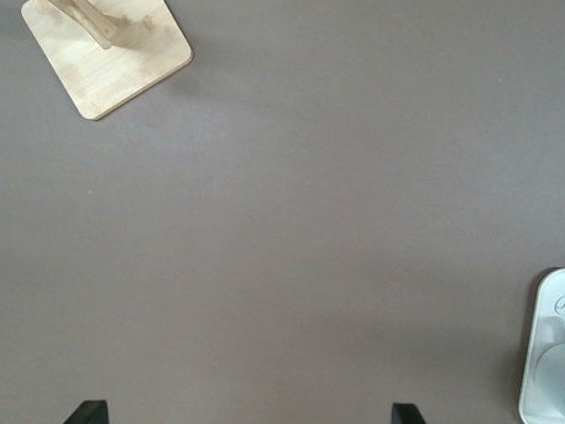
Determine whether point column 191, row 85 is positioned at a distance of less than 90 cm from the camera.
Yes

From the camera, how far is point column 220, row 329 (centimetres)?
62.6 cm

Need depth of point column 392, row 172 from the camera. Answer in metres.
0.610 m

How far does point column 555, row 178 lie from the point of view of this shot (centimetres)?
60.4 cm

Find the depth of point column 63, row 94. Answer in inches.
24.3 in

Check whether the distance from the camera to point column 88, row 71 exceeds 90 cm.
No

